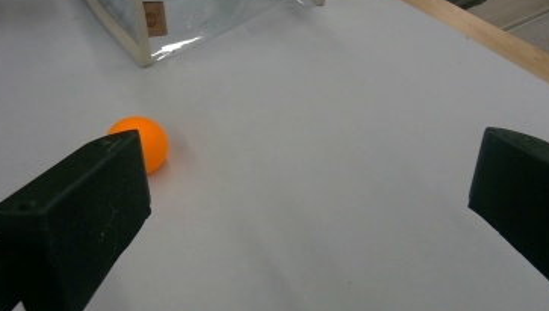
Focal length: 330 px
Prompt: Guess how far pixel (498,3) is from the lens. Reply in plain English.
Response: Pixel (498,3) appears at a camera distance of 1.885 metres.

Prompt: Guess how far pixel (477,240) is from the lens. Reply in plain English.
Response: Pixel (477,240) appears at a camera distance of 0.214 metres.

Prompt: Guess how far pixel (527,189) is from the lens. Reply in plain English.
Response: Pixel (527,189) appears at a camera distance of 0.071 metres.

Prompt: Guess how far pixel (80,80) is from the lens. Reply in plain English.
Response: Pixel (80,80) appears at a camera distance of 0.299 metres.

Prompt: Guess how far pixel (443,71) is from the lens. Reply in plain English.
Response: Pixel (443,71) appears at a camera distance of 0.328 metres.

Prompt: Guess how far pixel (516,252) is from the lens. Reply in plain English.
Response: Pixel (516,252) appears at a camera distance of 0.210 metres.

